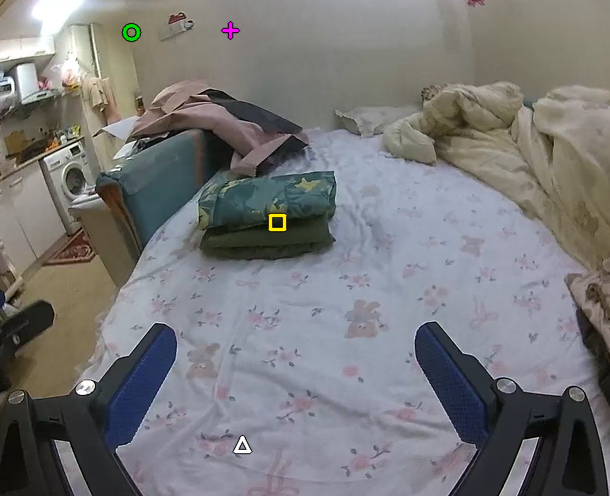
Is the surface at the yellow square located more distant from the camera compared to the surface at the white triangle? Yes.
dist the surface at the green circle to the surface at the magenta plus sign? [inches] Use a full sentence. The distance from the surface at the green circle to the surface at the magenta plus sign is 26.4 inches.
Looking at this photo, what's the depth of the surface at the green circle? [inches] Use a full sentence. The surface at the green circle appears at a camera distance of 47.0 inches.
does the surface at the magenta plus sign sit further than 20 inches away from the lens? Yes.
